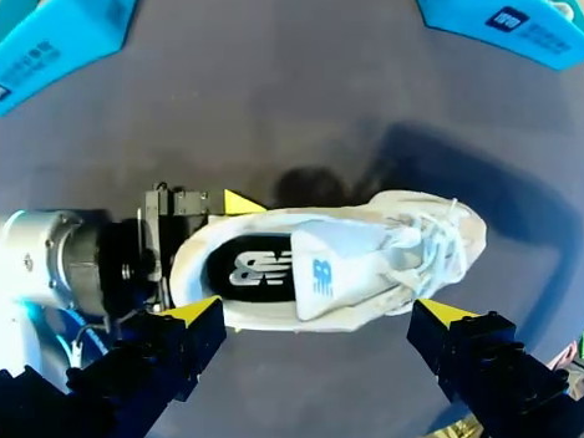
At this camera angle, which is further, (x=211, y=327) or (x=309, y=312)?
(x=309, y=312)

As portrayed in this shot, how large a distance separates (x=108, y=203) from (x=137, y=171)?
0.055 m

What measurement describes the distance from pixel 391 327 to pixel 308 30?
1.182 ft

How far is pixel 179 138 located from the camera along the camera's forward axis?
0.818ft

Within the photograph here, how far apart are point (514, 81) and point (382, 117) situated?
0.887 ft

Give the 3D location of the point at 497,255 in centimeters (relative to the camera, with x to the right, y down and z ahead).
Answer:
(27.5, 5.4, 27.3)

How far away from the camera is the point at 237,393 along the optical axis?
26.9 cm

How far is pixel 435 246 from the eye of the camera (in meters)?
0.174

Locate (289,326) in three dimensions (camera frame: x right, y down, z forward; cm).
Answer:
(-0.3, 7.4, 16.9)

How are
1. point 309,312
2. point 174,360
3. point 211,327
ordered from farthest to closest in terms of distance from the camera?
point 309,312
point 211,327
point 174,360

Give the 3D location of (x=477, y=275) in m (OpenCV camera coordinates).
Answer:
(0.238, 0.078, 0.273)

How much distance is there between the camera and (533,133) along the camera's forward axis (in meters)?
0.263

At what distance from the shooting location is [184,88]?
24.6cm

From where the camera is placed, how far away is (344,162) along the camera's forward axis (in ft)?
0.844

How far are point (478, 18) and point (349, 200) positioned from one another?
309mm

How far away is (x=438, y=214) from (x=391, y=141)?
0.110m

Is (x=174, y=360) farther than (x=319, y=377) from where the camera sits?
No

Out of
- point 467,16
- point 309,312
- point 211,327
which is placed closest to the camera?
point 211,327

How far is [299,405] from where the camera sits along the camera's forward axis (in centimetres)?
27.4

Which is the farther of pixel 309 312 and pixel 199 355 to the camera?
pixel 309 312

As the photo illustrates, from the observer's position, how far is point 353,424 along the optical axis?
280mm

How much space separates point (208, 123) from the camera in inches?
9.82

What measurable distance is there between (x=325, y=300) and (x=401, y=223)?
7.5cm
